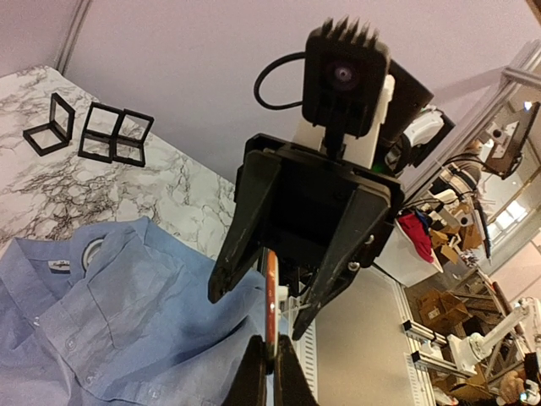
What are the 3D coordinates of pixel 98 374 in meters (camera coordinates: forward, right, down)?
(0.234, -0.182, 0.188)

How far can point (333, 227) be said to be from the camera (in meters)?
0.171

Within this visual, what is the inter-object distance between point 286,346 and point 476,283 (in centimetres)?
404.0

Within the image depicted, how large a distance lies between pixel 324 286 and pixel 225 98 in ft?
2.064

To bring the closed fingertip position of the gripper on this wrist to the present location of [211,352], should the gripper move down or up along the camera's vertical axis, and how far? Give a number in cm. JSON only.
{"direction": "down", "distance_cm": 13.0}

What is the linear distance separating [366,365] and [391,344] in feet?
0.512

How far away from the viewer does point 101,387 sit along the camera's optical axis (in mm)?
226

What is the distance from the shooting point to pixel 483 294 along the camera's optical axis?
8.486 ft

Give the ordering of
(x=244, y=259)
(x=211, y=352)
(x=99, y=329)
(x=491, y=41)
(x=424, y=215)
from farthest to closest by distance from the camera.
(x=424, y=215) > (x=491, y=41) > (x=211, y=352) > (x=99, y=329) > (x=244, y=259)

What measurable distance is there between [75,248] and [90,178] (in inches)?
8.50

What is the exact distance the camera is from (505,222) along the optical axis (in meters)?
3.394

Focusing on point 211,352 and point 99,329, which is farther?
point 211,352

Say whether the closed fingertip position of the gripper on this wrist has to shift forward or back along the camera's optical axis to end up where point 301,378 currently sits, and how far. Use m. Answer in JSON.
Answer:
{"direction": "back", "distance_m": 0.027}

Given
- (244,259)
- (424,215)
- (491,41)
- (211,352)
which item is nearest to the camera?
(244,259)

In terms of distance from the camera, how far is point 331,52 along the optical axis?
10.6cm

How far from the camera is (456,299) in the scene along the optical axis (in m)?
2.527

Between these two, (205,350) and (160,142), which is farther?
(160,142)

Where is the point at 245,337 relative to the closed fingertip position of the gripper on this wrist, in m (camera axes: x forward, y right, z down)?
(0.270, -0.031, 0.136)

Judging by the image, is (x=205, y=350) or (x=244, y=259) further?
(x=205, y=350)

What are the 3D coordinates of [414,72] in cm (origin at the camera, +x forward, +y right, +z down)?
(58.7, 35.2, -30.5)

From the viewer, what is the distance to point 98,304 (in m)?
0.217

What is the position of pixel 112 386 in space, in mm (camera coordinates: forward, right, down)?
(234, -167, 200)

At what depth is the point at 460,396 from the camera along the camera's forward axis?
5.174 feet

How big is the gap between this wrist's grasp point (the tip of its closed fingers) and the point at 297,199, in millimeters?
97

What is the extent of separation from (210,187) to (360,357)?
0.506 m

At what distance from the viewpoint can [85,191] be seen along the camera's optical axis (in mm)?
410

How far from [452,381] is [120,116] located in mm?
2600
